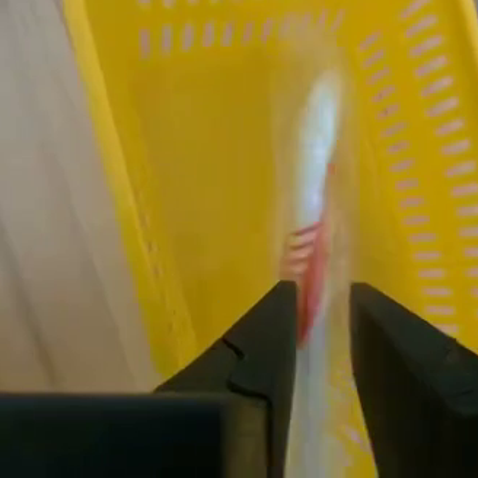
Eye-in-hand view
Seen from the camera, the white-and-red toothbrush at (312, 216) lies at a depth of six inches.
